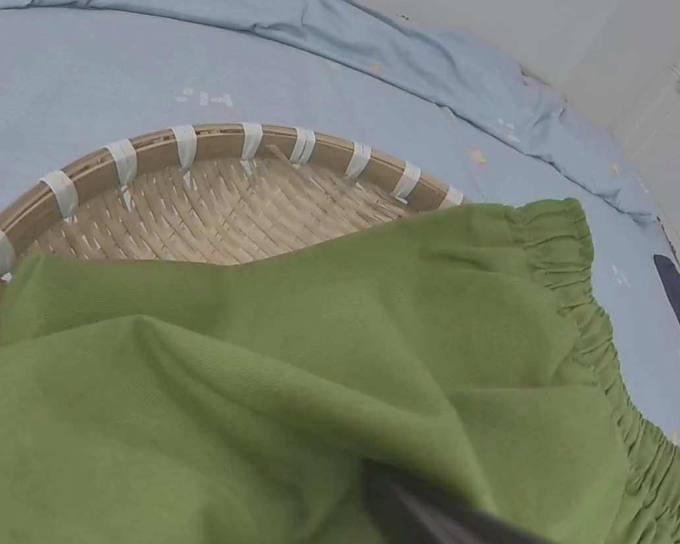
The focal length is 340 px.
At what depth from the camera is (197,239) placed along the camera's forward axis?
143 mm

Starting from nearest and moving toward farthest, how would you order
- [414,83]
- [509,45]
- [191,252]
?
[191,252], [414,83], [509,45]

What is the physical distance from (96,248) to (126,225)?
0.60 inches

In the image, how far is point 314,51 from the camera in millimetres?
426

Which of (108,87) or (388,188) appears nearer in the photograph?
(388,188)

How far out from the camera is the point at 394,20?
484mm

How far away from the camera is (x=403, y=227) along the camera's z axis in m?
0.172

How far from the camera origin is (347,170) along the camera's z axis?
16.6 centimetres

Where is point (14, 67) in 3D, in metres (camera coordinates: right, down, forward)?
(-0.293, -0.214, 0.205)

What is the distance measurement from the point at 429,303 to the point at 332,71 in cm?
38.0

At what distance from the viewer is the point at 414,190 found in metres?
0.175

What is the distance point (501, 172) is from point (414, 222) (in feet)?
1.107

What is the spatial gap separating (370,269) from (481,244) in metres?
0.054

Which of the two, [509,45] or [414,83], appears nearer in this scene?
[414,83]

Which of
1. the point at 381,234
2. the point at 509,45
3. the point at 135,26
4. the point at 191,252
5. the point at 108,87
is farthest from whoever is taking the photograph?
the point at 509,45

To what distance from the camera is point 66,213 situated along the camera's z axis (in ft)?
0.274

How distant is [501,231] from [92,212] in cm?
17.4

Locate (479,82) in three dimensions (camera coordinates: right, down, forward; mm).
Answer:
(236, -298, 523)

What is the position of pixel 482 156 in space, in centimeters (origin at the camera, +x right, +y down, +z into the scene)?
(18.8, -14.8, 44.2)

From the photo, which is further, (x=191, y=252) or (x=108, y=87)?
(x=108, y=87)

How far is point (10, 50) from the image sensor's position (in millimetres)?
217

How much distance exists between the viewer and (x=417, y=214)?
0.177 m

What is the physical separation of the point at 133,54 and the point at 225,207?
281 mm
